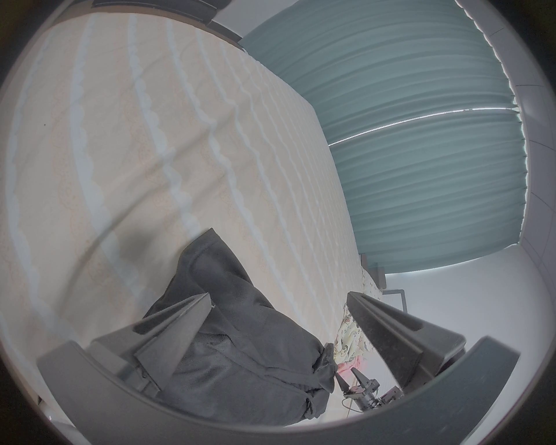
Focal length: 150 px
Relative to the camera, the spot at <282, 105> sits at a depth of 43.7 cm.
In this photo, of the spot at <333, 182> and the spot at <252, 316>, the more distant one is the spot at <333, 182>.
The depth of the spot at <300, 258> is 33.2 cm.
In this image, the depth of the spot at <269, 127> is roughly 32.8 cm.
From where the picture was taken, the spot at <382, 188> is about 131.3 cm away.
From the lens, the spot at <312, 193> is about 47.4 cm away.
